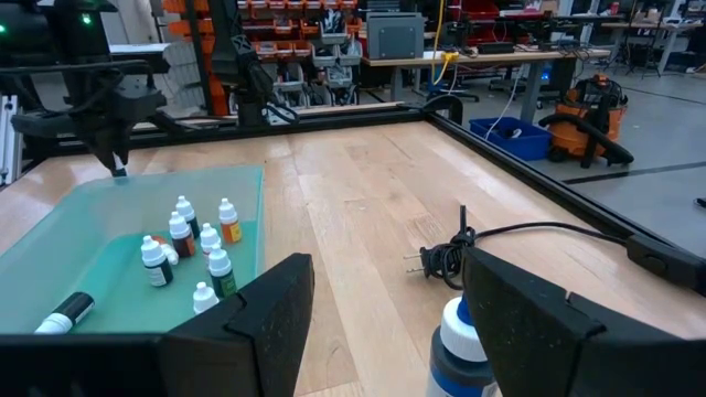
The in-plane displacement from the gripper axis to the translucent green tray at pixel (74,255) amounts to 28.6 cm to the left and 11.6 cm down.
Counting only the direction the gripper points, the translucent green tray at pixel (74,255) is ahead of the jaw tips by 20.9 cm.
